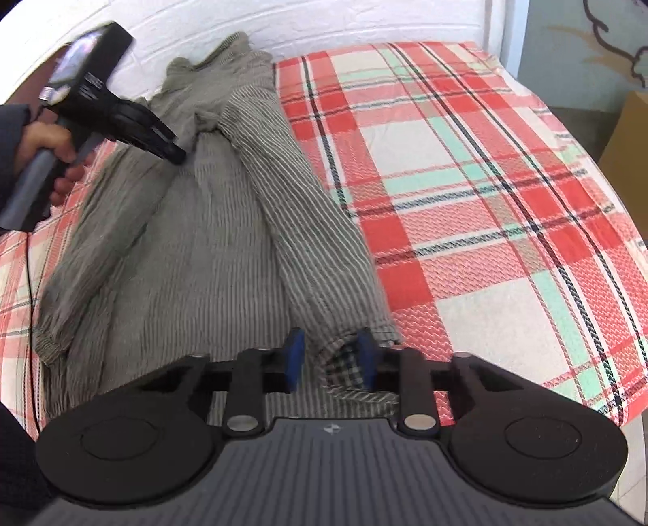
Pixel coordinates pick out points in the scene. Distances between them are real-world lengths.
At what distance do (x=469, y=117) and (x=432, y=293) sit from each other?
231 mm

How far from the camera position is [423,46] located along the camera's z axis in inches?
15.88

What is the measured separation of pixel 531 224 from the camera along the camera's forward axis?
0.225m

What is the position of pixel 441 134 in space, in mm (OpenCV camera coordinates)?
(128, -140, 292)

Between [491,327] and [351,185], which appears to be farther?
[351,185]

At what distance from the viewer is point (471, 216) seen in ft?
0.783

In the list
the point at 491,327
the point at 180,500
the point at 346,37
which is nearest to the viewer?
the point at 180,500

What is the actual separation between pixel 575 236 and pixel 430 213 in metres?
0.149

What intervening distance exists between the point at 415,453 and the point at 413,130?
0.322m

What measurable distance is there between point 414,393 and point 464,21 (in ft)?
2.204

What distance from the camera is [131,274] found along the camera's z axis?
24.1cm

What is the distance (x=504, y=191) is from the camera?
0.803 ft

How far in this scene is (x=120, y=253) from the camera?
0.245 metres

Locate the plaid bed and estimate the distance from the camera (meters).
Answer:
(466,194), 0.250 meters

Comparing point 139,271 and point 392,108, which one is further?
point 392,108

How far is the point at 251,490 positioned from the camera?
0.038m

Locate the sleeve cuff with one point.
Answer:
[352,364]

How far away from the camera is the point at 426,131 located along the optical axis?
298 mm

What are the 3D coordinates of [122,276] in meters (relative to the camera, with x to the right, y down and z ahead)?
(-0.191, 0.013, 0.241)
